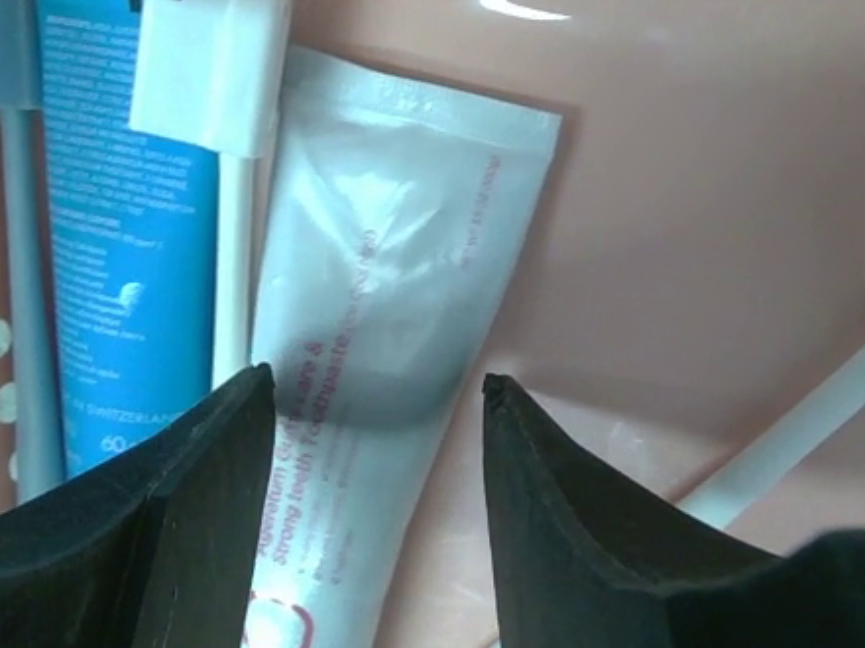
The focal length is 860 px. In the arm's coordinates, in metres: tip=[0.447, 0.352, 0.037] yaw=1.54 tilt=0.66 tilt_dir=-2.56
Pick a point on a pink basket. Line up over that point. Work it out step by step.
Pink basket: pixel (777, 67)
Where the gripper would land: (374, 385)
Error right in the image ≈ 0.057 m
Error up in the image ≈ 0.056 m
Image right, in the arm's axes = (cos(yaw), sin(yaw)) = (cos(1.54), sin(1.54)) = (0.031, 1.000)
Image up, in the arm's axes = (-sin(yaw), cos(yaw)) = (-1.000, 0.031)
Move = error right * image right + error up * image up = 0.057 * (0.031, 1.000) + 0.056 * (-1.000, 0.031) = (-0.054, 0.059) m
Target = tip + move = (0.447, 0.352) + (-0.054, 0.059) = (0.393, 0.411) m
Length of the move = sqrt((-0.054)^2 + 0.059^2) = 0.080 m
Lined up to begin with (within 0.02 m)? 0.080 >= 0.02, so no
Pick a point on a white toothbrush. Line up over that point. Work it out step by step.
White toothbrush: pixel (213, 59)
Where the gripper would land: (374, 385)
Error right in the image ≈ -0.025 m
Error up in the image ≈ 0.055 m
Image right, in the arm's axes = (cos(yaw), sin(yaw)) = (cos(1.54), sin(1.54)) = (0.031, 1.000)
Image up, in the arm's axes = (-sin(yaw), cos(yaw)) = (-1.000, 0.031)
Move = error right * image right + error up * image up = -0.025 * (0.031, 1.000) + 0.055 * (-1.000, 0.031) = (-0.056, -0.023) m
Target = tip + move = (0.447, 0.352) + (-0.056, -0.023) = (0.391, 0.329) m
Length of the move = sqrt((-0.056)^2 + (-0.023)^2) = 0.061 m
Lined up to begin with (within 0.02 m)? 0.061 >= 0.02, so no
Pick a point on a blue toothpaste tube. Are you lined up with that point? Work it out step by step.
Blue toothpaste tube: pixel (122, 244)
Where the gripper would land: (374, 385)
Error right in the image ≈ -0.048 m
Error up in the image ≈ 0.022 m
Image right, in the arm's axes = (cos(yaw), sin(yaw)) = (cos(1.54), sin(1.54)) = (0.031, 1.000)
Image up, in the arm's axes = (-sin(yaw), cos(yaw)) = (-1.000, 0.031)
Move = error right * image right + error up * image up = -0.048 * (0.031, 1.000) + 0.022 * (-1.000, 0.031) = (-0.023, -0.047) m
Target = tip + move = (0.447, 0.352) + (-0.023, -0.047) = (0.424, 0.305) m
Length of the move = sqrt((-0.023)^2 + (-0.047)^2) = 0.052 m
Lined up (within 0.02 m)? 0.052 >= 0.02, so no
